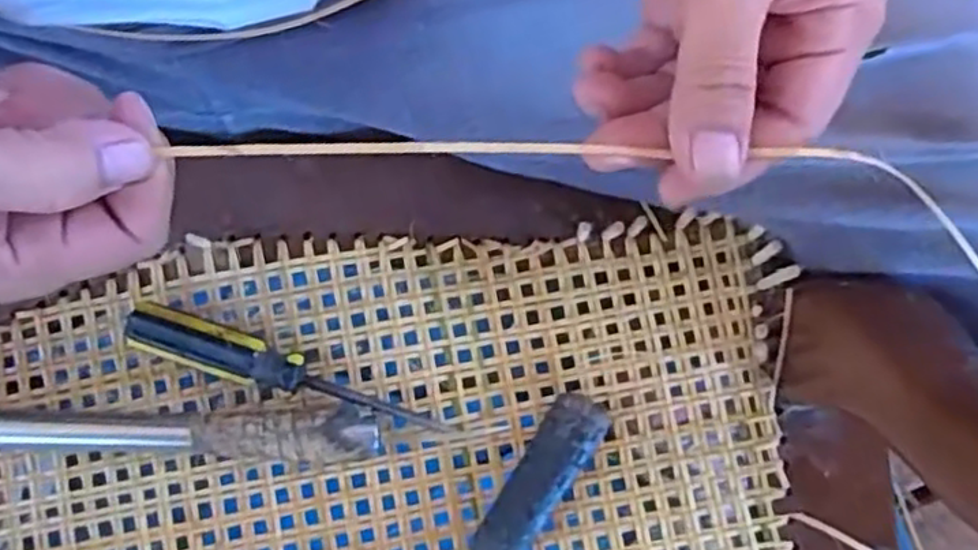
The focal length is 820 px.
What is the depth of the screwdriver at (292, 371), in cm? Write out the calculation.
Opposite edges: (126, 318), (457, 430)
True size across the line of sight ≈ 17.1 cm
Size in the image = sqrt((457 - 126)^2 + (430 - 318)^2) = 349 px
Depth = focal length * true size / size in the image = 820 * 17.1 / 349 = 40.2 cm
